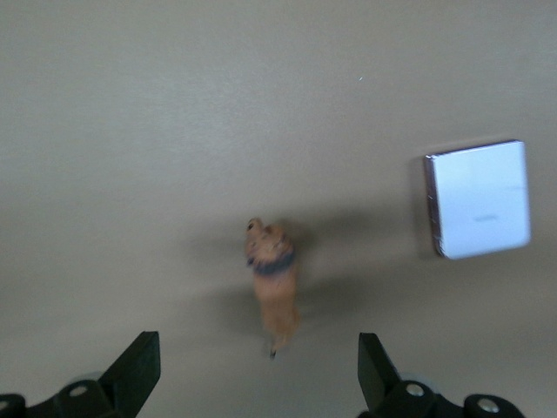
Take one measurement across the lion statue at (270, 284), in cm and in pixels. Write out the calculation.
Real size ≈ 3.0 cm
Edge pixels: (254, 289), (296, 278)
Apparent size = √((296 − 254)² + (289 − 278)²) = 43 px
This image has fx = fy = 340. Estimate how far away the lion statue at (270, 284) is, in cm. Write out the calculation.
Distance from the camera = focal length × real size ÷ apparent size = 340 × 3.0 ÷ 43 = 23.7 cm
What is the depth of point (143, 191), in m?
0.27
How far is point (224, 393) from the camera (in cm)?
29.4
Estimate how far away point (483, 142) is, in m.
0.27
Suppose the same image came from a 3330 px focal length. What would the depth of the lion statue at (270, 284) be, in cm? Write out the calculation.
Distance from the camera = focal length × real size ÷ apparent size = 3330 × 3.0 ÷ 43 = 232.3 cm
